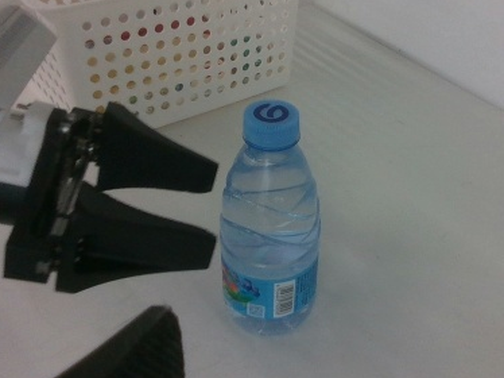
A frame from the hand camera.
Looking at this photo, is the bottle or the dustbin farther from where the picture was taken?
The dustbin
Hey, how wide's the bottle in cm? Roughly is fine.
Approx. 6 cm
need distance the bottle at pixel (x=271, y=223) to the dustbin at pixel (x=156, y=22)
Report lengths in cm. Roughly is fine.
Approx. 26 cm
